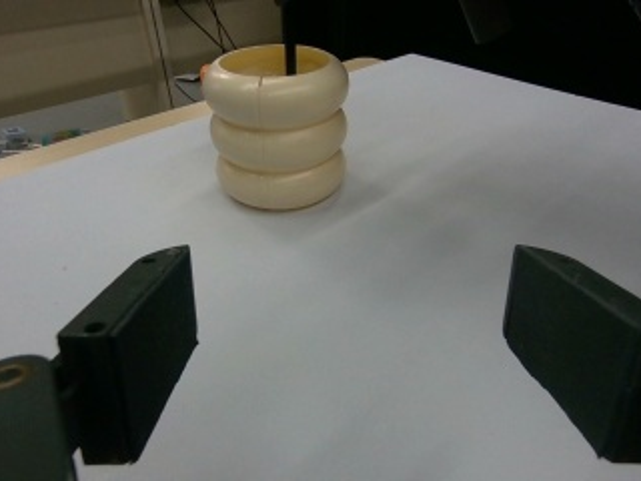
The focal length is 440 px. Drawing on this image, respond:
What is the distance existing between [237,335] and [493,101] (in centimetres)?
42.6

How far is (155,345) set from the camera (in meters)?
0.078

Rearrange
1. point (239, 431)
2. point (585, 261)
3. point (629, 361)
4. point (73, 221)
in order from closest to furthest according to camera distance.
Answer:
point (629, 361) < point (239, 431) < point (585, 261) < point (73, 221)

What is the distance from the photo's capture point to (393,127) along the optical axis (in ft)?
1.480

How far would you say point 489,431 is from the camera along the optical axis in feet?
0.630

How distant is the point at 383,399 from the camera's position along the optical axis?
0.668 ft

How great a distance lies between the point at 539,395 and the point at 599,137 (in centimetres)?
33.5

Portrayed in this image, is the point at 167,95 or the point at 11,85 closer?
the point at 11,85

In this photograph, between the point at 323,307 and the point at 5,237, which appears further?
the point at 5,237

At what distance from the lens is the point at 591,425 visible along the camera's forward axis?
0.260 ft

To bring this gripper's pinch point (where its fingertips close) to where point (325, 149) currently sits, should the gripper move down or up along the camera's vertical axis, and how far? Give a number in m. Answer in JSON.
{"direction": "up", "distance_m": 0.070}

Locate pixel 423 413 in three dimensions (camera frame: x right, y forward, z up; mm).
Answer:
(47, 198, -79)

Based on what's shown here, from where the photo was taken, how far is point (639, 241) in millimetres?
301

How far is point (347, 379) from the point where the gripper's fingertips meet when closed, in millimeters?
118

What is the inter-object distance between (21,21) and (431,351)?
1542mm

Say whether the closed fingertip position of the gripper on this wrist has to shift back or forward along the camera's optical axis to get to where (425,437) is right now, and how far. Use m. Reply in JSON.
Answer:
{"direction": "forward", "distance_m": 0.077}

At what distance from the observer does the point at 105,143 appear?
464mm

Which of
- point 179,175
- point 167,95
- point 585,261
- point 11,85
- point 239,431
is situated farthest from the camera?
point 167,95

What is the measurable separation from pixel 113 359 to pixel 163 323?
0.017 m

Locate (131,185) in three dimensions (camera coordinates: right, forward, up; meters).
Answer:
(-0.158, 0.359, 0.046)

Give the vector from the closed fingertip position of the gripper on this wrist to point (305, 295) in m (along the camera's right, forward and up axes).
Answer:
(-0.018, 0.146, -0.026)

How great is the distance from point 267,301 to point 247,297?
12 millimetres

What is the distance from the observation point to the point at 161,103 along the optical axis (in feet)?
5.237

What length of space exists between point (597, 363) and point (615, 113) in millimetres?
513

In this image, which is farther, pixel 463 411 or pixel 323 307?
pixel 323 307

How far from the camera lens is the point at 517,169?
37.9cm

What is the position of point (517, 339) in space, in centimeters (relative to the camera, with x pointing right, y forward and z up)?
(4.8, 10.6, -2.4)
